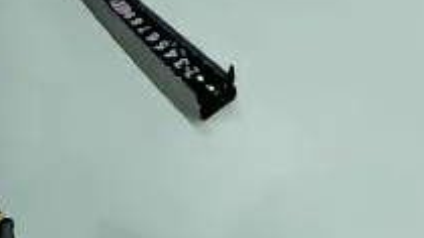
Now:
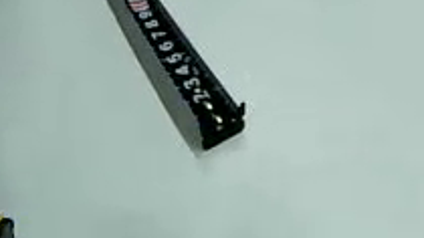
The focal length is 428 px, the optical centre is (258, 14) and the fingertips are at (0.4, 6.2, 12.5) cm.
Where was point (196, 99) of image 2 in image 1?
[188, 75]
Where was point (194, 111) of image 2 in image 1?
[189, 85]
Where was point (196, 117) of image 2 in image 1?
[191, 90]
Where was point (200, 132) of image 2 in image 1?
[197, 101]
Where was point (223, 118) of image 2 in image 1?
[216, 86]
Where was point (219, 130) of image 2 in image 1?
[214, 97]
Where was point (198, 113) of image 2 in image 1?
[193, 86]
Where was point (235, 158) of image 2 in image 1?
[232, 126]
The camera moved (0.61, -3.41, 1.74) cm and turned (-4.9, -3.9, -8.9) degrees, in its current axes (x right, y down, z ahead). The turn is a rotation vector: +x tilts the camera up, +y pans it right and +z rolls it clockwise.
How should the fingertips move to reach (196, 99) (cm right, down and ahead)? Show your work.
In image 1: (188, 75)
Lens distortion: small
With the camera's turn undone = (188, 75) rotated by (4.9, 3.9, 8.9) degrees = (212, 29)
Shift in y = 29 − 99 = -70 px
Pixels from centre = 29 − 14 = 15 px
Depth = (focal length × move down − pixels from centre × move ahead) / shift = (428 × (-3.41) − 15 × 1.74) / (-70) = (-1459.48 − 26.1) / (-70) = -1485.58 / (-70) = 21.2 cm
Right of the camera ≈ -3.1 cm
Down from the camera ≈ 4.4 cm
Offset = (right, down, depth) − fingertips = (-3.1, 4.4, 21.2) − (0.4, 6.2, 12.5) = (-3.5, -1.8, 8.7) cm
Would the fingertips close on that exact spot? no
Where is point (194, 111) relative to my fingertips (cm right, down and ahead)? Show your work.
In image 1: (189, 85)
Lens distortion: small
With the camera's turn undone = (189, 85) rotated by (4.9, 3.9, 8.9) degrees = (212, 38)
Shift in y = 38 − 111 = -73 px
Pixels from centre = 38 − 14 = 24 px
Depth = (focal length × move down − pixels from centre × move ahead) / shift = (428 × (-3.41) − 24 × 1.74) / (-73) = (-1459.48 − 41.76) / (-73) = -1501.24 / (-73) = 20.6 cm
Right of the camera ≈ -3.1 cm
Down from the camera ≈ 4.8 cm
Offset = (right, down, depth) − fingertips = (-3.1, 4.8, 20.6) − (0.4, 6.2, 12.5) = (-3.5, -1.4, 8.1) cm
Would the fingertips close on that exact spot? no
